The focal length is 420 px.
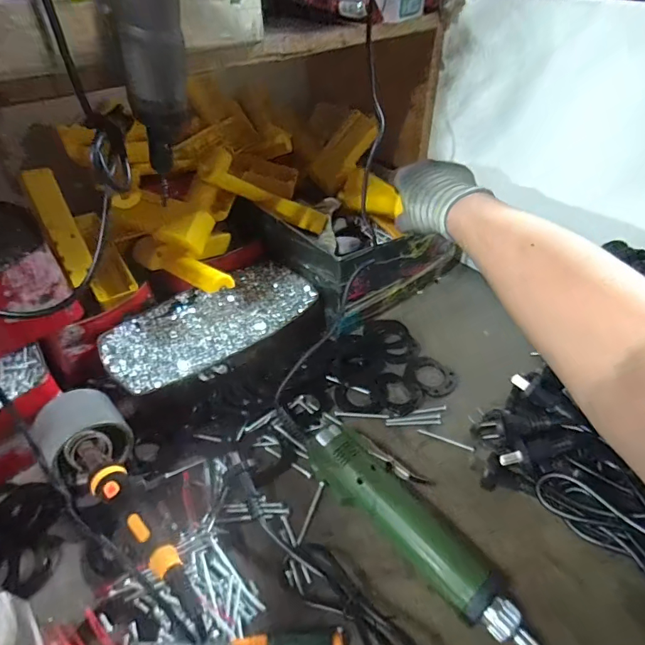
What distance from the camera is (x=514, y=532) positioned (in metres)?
0.362

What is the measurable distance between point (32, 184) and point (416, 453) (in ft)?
1.451

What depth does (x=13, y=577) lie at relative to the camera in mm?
323

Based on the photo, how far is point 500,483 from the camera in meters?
0.384

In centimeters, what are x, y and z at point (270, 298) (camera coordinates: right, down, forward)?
(-6.3, -2.9, 51.0)

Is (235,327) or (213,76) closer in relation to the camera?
(235,327)

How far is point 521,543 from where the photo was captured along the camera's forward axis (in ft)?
1.168

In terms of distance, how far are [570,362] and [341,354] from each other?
10.47 inches

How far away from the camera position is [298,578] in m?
0.334

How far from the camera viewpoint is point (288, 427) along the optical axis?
0.404 meters

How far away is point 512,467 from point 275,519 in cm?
21.7

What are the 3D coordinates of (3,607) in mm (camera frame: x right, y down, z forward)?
(-219, 196, 289)

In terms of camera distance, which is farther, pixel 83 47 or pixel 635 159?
pixel 635 159

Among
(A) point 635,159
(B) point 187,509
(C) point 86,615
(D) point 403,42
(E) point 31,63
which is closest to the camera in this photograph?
(E) point 31,63

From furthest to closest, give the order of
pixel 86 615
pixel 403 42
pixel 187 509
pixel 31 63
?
pixel 403 42, pixel 187 509, pixel 86 615, pixel 31 63

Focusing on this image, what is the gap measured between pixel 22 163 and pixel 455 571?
1.980 feet

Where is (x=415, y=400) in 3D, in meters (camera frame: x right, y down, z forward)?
(0.102, 0.085, 0.459)

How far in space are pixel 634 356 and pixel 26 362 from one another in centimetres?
48.4

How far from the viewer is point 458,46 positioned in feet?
1.631

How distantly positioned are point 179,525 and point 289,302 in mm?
257

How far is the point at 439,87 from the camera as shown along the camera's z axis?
0.534 m

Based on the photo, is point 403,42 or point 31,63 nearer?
point 31,63

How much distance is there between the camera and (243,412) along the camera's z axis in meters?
0.439
